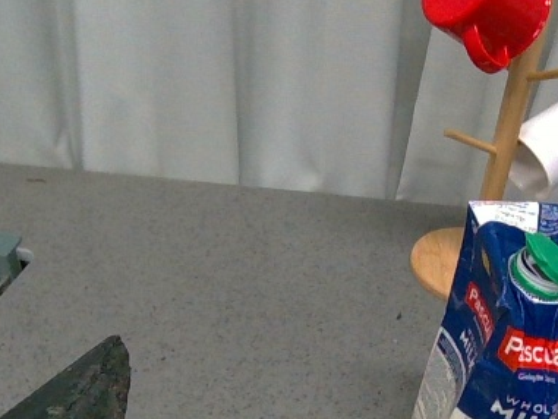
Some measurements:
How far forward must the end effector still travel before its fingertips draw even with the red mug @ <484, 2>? 34.8cm
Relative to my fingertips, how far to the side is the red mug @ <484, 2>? Right 10.5cm
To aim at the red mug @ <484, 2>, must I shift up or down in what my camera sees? Up
